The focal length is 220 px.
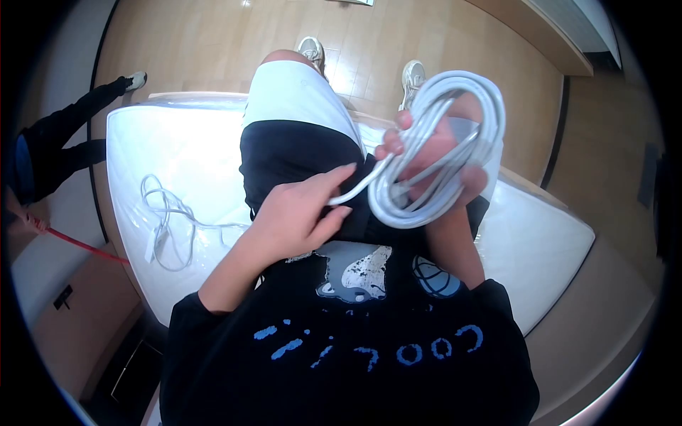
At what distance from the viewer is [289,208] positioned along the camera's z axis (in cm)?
22.5

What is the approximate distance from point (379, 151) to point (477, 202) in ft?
0.728

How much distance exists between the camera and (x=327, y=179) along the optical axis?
0.226 metres

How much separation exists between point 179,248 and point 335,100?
63.3cm

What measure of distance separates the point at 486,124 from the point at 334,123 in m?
0.228

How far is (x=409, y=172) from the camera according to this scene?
10.02 inches

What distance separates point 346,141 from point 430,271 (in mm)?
234

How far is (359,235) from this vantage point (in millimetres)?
315

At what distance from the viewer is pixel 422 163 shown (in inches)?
9.63

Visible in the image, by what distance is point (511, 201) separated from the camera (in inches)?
17.68

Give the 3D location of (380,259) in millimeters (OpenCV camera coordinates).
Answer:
(54, 67, 280)

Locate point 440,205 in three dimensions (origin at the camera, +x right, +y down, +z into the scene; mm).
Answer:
(105, -4, 210)

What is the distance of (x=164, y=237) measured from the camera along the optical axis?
1.760 feet

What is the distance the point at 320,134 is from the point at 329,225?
14.1 centimetres

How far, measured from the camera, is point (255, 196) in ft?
1.074

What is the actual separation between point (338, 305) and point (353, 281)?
1.64 inches

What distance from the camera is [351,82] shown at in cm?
78.5

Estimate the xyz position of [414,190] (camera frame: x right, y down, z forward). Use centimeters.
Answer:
(9.1, -2.3, 25.2)
